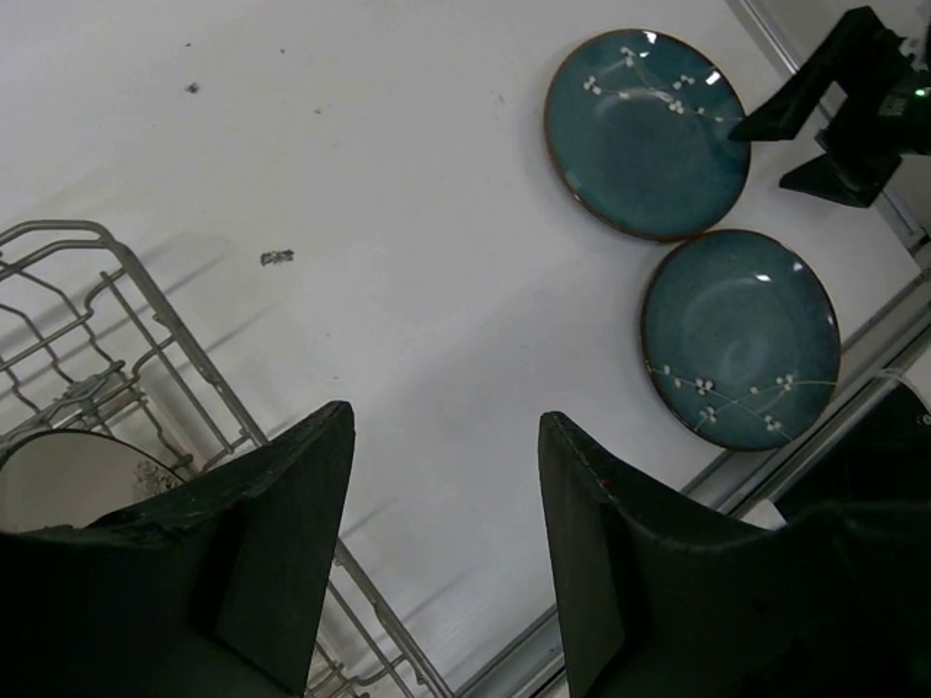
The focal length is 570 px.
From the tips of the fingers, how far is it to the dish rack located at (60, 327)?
About 44.3 centimeters.
